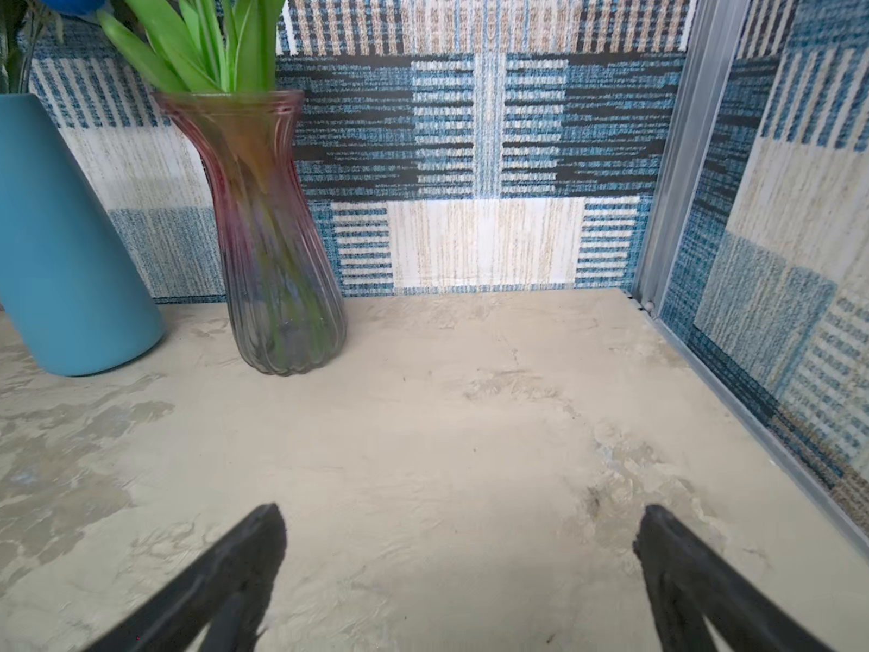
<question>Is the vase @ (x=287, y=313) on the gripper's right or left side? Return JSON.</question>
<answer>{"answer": "left"}</answer>
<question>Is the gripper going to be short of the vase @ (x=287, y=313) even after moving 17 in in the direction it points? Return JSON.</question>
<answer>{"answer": false}</answer>
